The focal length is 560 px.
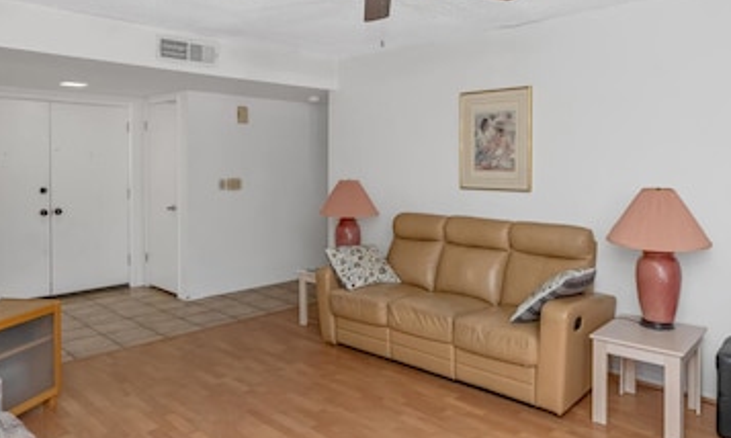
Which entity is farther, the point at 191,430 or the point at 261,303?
the point at 261,303

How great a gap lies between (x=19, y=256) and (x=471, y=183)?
173 inches

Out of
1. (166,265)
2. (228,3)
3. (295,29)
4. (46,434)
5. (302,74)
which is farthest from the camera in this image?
(166,265)

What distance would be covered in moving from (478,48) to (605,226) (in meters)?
1.66

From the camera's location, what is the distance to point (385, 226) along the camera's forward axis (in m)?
5.12

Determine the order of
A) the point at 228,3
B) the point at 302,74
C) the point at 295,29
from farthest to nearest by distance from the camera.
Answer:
1. the point at 302,74
2. the point at 295,29
3. the point at 228,3

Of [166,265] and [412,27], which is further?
[166,265]

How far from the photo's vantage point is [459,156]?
4.46 meters

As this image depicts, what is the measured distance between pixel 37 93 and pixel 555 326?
518 cm

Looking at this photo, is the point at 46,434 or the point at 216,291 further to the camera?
the point at 216,291

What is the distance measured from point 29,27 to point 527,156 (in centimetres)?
335

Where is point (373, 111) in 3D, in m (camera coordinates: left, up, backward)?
(-0.08, 0.97, -5.11)

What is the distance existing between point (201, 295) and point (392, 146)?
2.58 metres

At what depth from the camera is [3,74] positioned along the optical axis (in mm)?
4580

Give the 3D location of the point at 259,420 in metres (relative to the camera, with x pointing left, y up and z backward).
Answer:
(0.57, -1.10, -3.04)

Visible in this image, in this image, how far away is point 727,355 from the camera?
2.69 m

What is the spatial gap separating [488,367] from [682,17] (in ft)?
7.72

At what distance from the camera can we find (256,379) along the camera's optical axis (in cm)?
364

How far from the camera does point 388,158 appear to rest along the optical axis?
5028 mm

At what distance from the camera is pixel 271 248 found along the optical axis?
6517mm

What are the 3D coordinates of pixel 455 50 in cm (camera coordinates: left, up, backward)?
(-72, 133, -445)

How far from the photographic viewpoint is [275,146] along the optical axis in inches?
253

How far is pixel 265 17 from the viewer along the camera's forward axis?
3864mm
